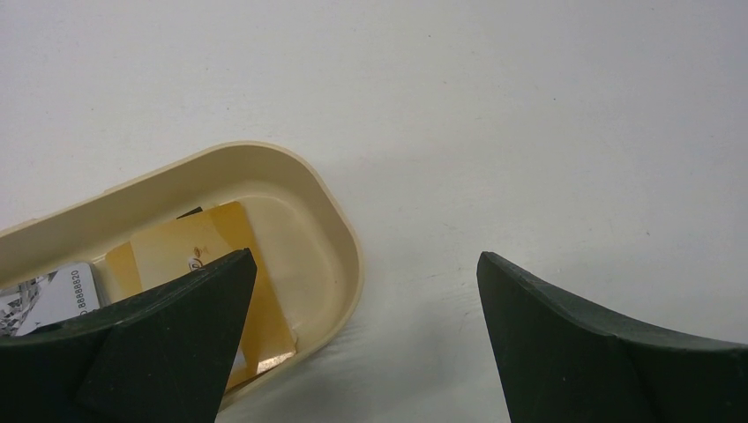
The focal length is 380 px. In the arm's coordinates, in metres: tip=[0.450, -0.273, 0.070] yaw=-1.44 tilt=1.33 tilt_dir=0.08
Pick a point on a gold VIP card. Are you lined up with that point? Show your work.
Gold VIP card: pixel (175, 247)
Where the gripper would land, going straight down: (361, 270)
Error right in the image ~ -0.087 m
Error up in the image ~ 0.015 m
Image right, in the arm's axes = (cos(yaw), sin(yaw)) = (cos(-1.44), sin(-1.44)) = (0.130, -0.991)
Image up, in the arm's axes = (-sin(yaw), cos(yaw)) = (0.991, 0.130)
Move = error right * image right + error up * image up = -0.087 * (0.130, -0.991) + 0.015 * (0.991, 0.130) = (0.004, 0.088) m
New position = tip + move = (0.450, -0.273) + (0.004, 0.088) = (0.454, -0.185) m
Distance to move = sqrt(0.004**2 + 0.088**2) = 0.088 m
Lined up (within 0.02 m)? 0.088 >= 0.02, so no
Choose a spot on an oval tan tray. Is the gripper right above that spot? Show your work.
Oval tan tray: pixel (253, 174)
Where the gripper would land, going straight down: (361, 270)
Error right in the image ~ -0.054 m
Error up in the image ~ 0.054 m
Image right, in the arm's axes = (cos(yaw), sin(yaw)) = (cos(-1.44), sin(-1.44)) = (0.130, -0.991)
Image up, in the arm's axes = (-sin(yaw), cos(yaw)) = (0.991, 0.130)
Move = error right * image right + error up * image up = -0.054 * (0.130, -0.991) + 0.054 * (0.991, 0.130) = (0.046, 0.061) m
New position = tip + move = (0.450, -0.273) + (0.046, 0.061) = (0.496, -0.212) m
Distance to move = sqrt(0.046**2 + 0.061**2) = 0.076 m
Lined up (within 0.02 m)? 0.076 >= 0.02, so no
